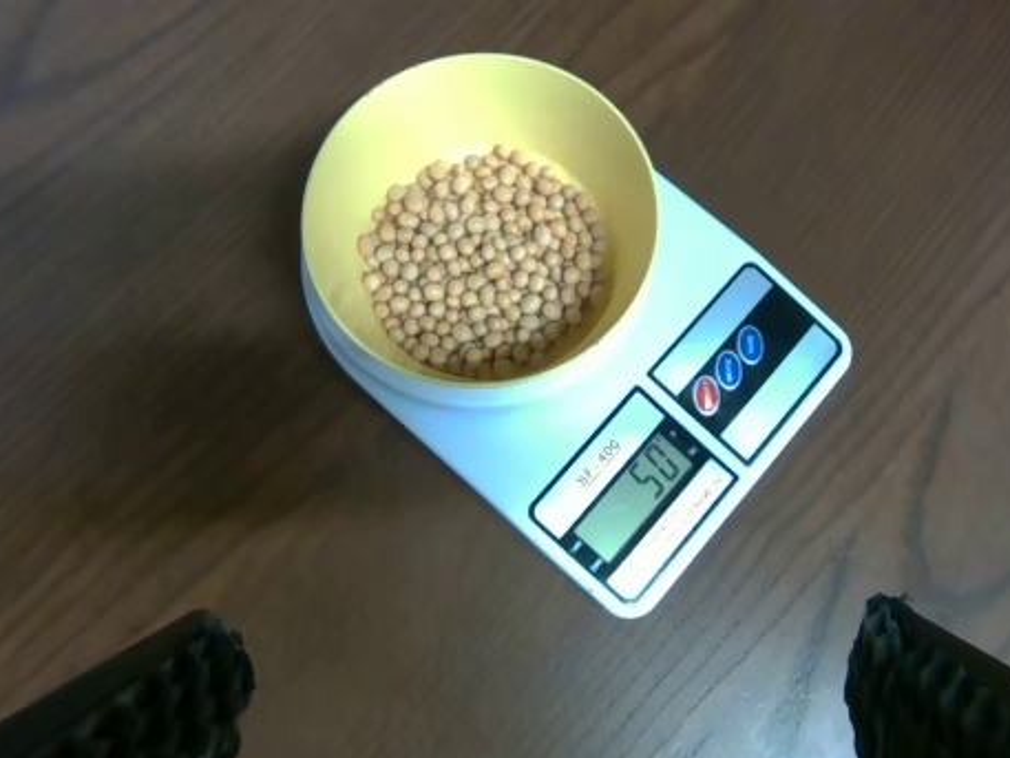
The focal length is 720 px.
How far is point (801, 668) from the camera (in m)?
0.288
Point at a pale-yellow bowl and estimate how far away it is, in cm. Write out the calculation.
Pixel: (465, 102)
Endpoints: (309, 186), (653, 255)
Size in the image = sqrt((653 - 309)^2 + (255 - 186)^2) = 351 px
Real size ≈ 12.0 cm
Depth = focal length * real size / size in the image = 720 * 12.0 / 351 = 24.6 cm
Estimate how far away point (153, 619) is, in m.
0.285
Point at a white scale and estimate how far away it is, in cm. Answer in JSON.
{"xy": [617, 465], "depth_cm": 28.5}
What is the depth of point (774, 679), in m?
0.286
